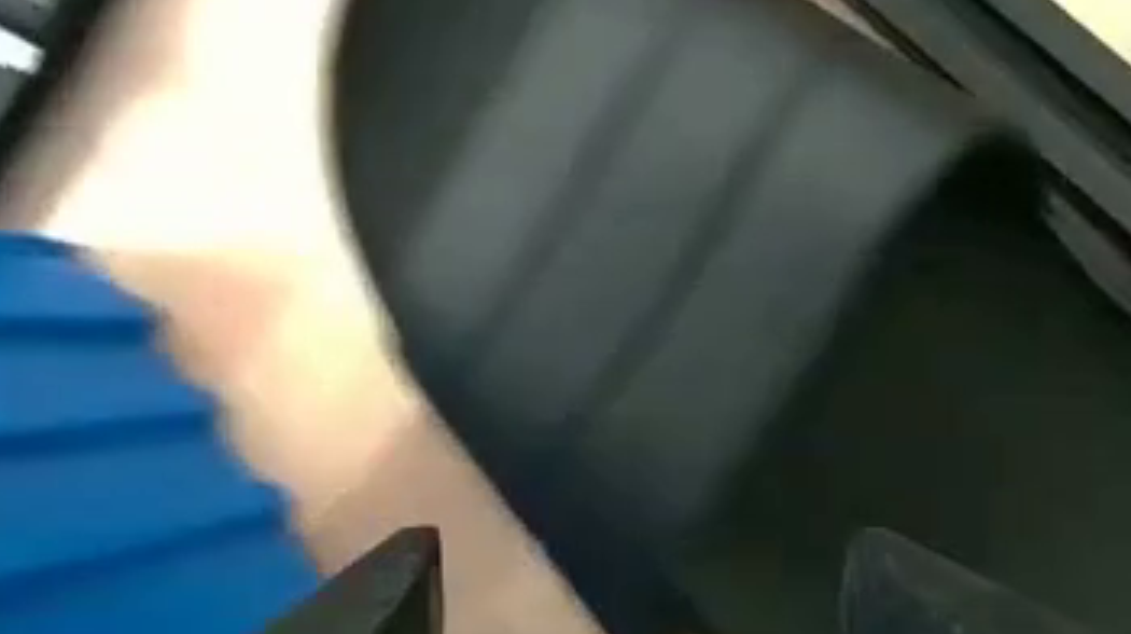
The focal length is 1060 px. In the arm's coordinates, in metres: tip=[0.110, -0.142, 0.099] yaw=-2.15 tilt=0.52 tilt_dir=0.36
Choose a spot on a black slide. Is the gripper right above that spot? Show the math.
Black slide: at (780, 331)
Going straight down, the gripper lands at: (820, 476)
Error right in the image ~ -0.003 m
Error up in the image ~ 0.024 m
Image right, in the arm's axes = (cos(yaw), sin(yaw)) = (cos(-2.15), sin(-2.15)) = (-0.547, -0.837)
Image up, in the arm's axes = (-sin(yaw), cos(yaw)) = (0.837, -0.547)
Move = error right * image right + error up * image up = -0.003 * (-0.547, -0.837) + 0.024 * (0.837, -0.547) = (0.022, -0.011) m
Goal = tip + move = (0.110, -0.142) + (0.022, -0.011) = (0.132, -0.153) m
Length of the move = sqrt(0.022**2 + (-0.011)**2) = 0.025 m
Lined up (within 0.02 m)? 0.025 >= 0.02, so no
